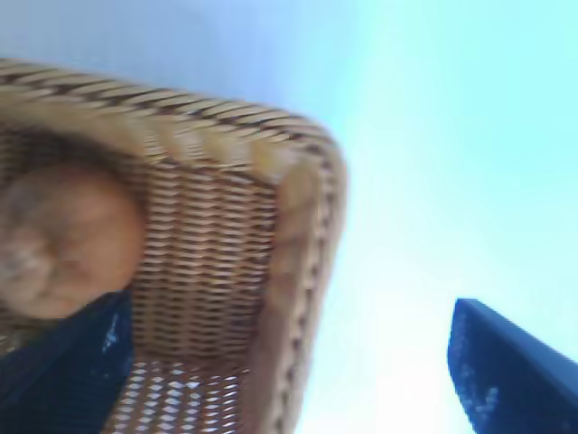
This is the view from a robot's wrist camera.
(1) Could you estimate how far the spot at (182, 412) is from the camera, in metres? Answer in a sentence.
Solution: Along the camera's viewing axis, the spot at (182, 412) is 0.267 metres out.
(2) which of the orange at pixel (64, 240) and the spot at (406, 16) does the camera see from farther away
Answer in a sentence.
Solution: When the orange at pixel (64, 240) and the spot at (406, 16) are compared by camera distance, the farther is the spot at (406, 16).
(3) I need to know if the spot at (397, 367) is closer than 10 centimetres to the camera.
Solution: no
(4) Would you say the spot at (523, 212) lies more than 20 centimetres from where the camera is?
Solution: yes
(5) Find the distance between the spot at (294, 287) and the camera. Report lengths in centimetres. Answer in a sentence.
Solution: The spot at (294, 287) is at a depth of 22.2 centimetres.
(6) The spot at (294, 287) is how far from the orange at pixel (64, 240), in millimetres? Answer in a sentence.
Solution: Between the orange at pixel (64, 240) and the spot at (294, 287), the distance is 116 millimetres.
